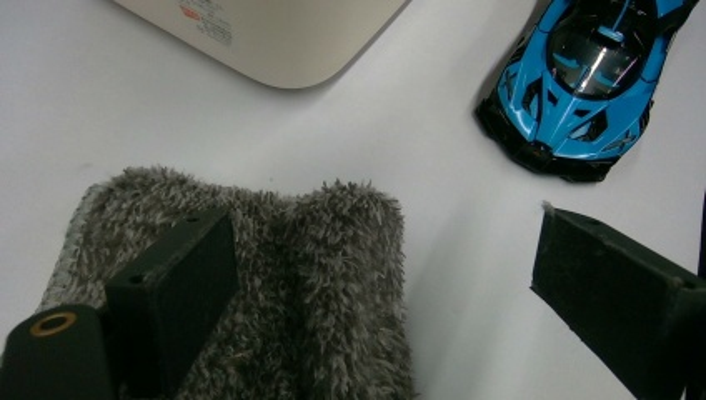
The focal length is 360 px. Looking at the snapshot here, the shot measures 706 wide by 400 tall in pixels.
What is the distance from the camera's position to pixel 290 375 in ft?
0.359

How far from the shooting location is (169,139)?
167mm

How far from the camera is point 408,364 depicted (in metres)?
0.122

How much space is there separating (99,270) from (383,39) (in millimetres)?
174

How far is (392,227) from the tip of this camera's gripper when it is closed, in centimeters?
1.0

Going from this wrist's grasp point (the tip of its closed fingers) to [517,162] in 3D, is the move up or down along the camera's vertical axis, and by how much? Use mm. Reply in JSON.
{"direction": "up", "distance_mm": 26}

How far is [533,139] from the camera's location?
0.160 metres

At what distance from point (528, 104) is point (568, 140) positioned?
0.078 feet

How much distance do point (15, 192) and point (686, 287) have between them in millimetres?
221

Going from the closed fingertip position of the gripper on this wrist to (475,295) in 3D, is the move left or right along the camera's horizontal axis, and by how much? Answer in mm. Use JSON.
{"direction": "right", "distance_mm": 40}

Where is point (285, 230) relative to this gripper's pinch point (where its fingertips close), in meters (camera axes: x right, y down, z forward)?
(-0.033, 0.003, 0.014)

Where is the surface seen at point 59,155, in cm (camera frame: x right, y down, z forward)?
(-13.2, -2.0, 16.1)

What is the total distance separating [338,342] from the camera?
99 millimetres

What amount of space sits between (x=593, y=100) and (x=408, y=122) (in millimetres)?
83

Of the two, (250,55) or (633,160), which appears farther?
(633,160)

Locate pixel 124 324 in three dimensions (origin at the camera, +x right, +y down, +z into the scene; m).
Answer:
(-0.038, 0.021, 0.060)

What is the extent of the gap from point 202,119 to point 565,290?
0.163 meters

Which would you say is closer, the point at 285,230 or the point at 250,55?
the point at 285,230

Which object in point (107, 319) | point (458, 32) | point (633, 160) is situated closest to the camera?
point (107, 319)

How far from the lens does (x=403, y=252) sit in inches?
5.97

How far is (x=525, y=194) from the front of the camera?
0.549 feet

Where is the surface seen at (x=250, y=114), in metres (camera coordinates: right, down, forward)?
(-0.050, -0.042, 0.176)

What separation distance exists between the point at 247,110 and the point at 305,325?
0.372 feet

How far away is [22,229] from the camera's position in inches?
5.76

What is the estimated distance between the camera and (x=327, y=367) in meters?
0.097

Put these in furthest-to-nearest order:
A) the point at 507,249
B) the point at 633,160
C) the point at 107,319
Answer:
the point at 633,160, the point at 507,249, the point at 107,319

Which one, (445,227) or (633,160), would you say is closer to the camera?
(445,227)
